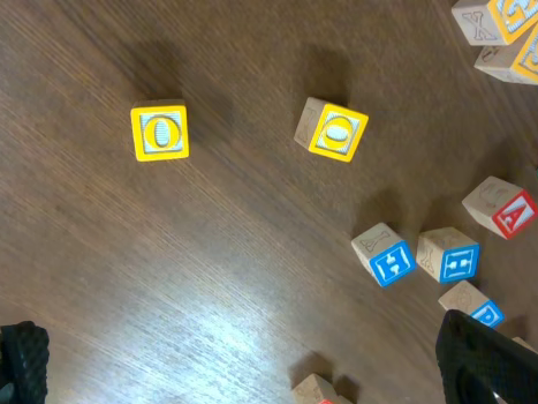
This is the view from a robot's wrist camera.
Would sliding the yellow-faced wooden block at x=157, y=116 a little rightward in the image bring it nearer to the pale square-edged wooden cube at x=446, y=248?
yes
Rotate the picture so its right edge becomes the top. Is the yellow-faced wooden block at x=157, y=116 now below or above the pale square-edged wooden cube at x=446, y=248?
below
